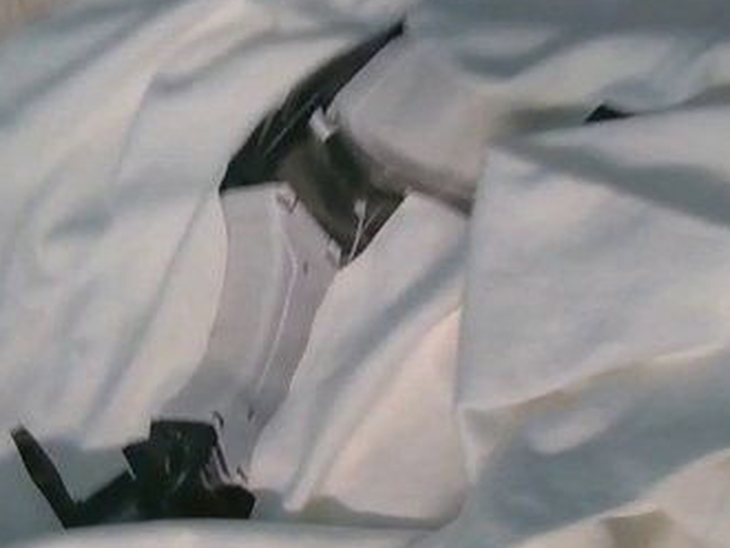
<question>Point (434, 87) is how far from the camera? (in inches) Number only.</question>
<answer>9.4</answer>
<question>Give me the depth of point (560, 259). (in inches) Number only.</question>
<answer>8.2</answer>
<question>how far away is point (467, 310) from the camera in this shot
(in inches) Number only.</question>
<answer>8.7</answer>
